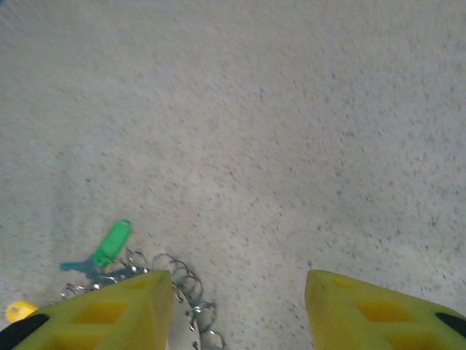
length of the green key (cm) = 5.0
